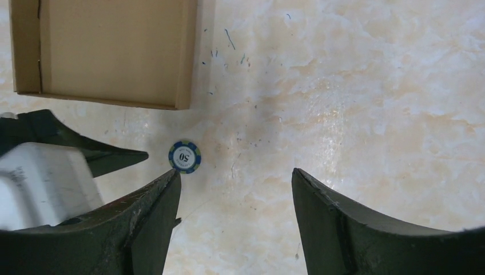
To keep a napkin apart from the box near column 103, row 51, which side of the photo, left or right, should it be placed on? Right.
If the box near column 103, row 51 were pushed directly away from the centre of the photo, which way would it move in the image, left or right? Left.
